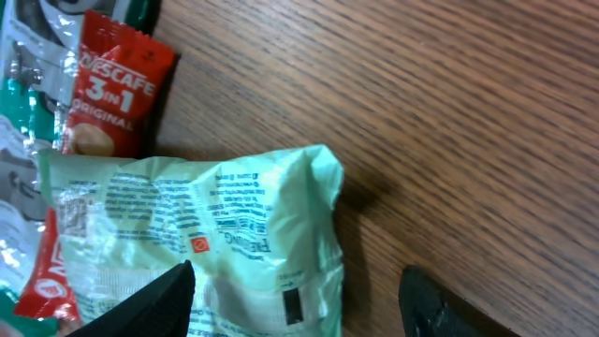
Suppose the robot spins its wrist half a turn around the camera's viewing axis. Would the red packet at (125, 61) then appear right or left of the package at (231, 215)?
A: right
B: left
A
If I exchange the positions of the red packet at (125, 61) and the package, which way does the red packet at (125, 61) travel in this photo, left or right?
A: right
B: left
A
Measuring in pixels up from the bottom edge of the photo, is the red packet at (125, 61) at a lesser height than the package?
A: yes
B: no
B
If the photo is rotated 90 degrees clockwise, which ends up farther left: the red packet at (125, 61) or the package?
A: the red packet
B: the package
B
